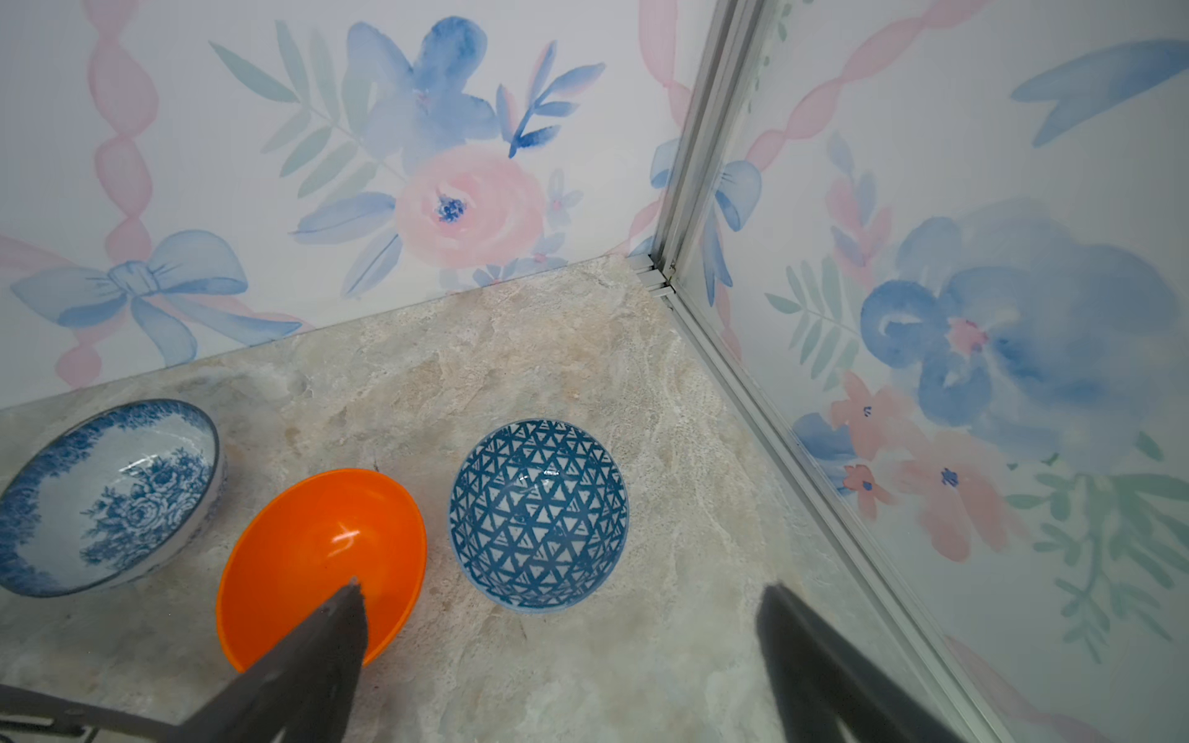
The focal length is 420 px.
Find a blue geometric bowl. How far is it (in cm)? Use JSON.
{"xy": [539, 514], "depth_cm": 31.2}
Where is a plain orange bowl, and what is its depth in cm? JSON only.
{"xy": [322, 559], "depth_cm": 26.9}
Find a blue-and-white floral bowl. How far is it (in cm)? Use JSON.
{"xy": [109, 496], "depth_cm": 29.5}
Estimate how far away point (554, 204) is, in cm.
43.2
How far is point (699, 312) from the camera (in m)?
0.52
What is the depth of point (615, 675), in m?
0.27
